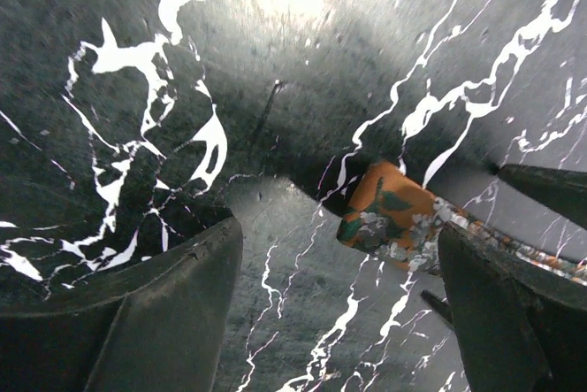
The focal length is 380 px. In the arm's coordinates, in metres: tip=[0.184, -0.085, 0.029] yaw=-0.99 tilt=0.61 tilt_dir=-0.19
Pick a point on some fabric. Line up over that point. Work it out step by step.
Fabric: pixel (397, 215)
Spot straight below the gripper: (320, 206)
Offset right in the picture: about 0.026 m
Offset up in the picture: about 0.000 m
Picture right, in the arm's axes = (cos(yaw), sin(yaw)) = (cos(-0.99), sin(-0.99)) = (0.549, -0.836)
Picture up, in the arm's axes = (-sin(yaw), cos(yaw)) = (0.836, 0.549)
Move = offset right * picture right + offset up * picture up = 0.026 * (0.549, -0.836) + 0.000 * (0.836, 0.549) = (0.014, -0.022) m
New position = tip + move = (0.184, -0.085) + (0.014, -0.022) = (0.198, -0.107) m
Distance to move = sqrt(0.014^2 + (-0.022)^2) = 0.026 m
Already lined up (within 0.02 m)? 0.026 >= 0.02, so no
